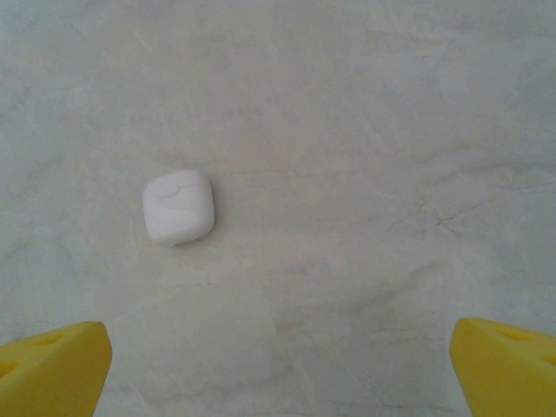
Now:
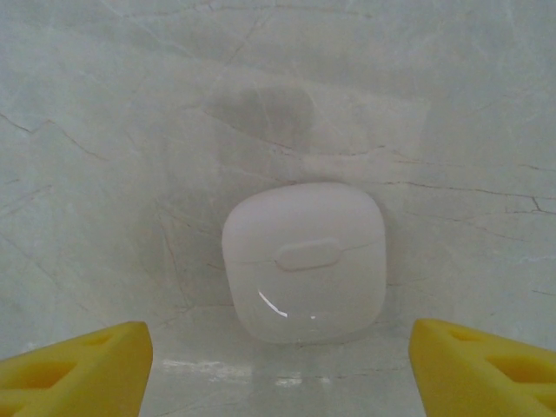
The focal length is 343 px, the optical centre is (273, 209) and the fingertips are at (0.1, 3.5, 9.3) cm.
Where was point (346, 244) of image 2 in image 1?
[181, 184]
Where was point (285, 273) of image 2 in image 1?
[159, 200]
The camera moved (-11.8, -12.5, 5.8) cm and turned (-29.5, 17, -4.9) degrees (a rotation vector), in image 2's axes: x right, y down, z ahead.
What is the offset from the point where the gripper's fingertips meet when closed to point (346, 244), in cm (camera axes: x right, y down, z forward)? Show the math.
Match in image 1: (181, 184)
Lens distortion: small
With the camera's turn undone = (181, 184) rotated by (29.5, -17, 4.9) degrees = (32, -61)
Parallax in x = 32 − 346 = -314 px
Pixels from centre = 32 − 273 = -241 px
Depth = (focal length × move right − pixels from centre × move ahead) / parallax = (343 × (-11.8) − (-241) × 5.8) / (-314) = (-4047.4 − (-1397.8)) / (-314) = -2649.6 / (-314) = 8.4 cm
Right of the camera = (x − centre x) × depth / focal length = (346 − 273) × 8.4 / 343 = 1.8 cm
Down from the camera = (y − centre y) × depth / focal length = (244 − 209) × 8.4 / 343 = 0.9 cm
From the fingertips = (right, down, depth) − fingertips = (1.8, 0.9, 8.4) − (0.1, 3.5, 9.3) = (1.7, -2.6, -0.9) cm
Between the fingers? no
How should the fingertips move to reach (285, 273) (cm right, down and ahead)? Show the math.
Match in image 1: (159, 200)
Lens distortion: small
With the camera's turn undone = (159, 200) rotated by (29.5, -17, 4.9) degrees = (0, -41)
Parallax in y = -41 − 273 = -314 px
Pixels from centre = -41 − 209 = -250 px
Depth = (focal length × move down − pixels from centre × move ahead) / parallax = (343 × (-12.5) − (-250) × 5.8) / (-314) = (-4287.5 − (-1450)) / (-314) = -2837.5 / (-314) = 9.0 cm
Right of the camera = (x − centre x) × depth / focal length = (285 − 273) × 9.0 / 343 = 0.3 cm
Down from the camera = (y − centre y) × depth / focal length = (273 − 209) × 9.0 / 343 = 1.7 cm
From the fingertips = (right, down, depth) − fingertips = (0.3, 1.7, 9.0) − (0.1, 3.5, 9.3) = (0.2, -1.8, -0.3) cm
Between the fingers? maybe
